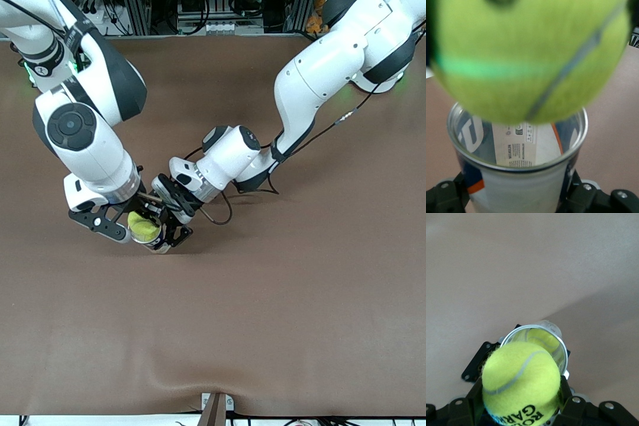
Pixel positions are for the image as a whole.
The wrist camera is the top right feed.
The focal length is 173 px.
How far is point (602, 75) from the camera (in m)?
0.079
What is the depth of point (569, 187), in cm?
11.9
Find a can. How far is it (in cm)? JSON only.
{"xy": [517, 177], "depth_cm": 8.7}
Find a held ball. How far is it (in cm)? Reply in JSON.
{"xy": [530, 57], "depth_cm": 6.6}
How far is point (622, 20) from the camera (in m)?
0.068
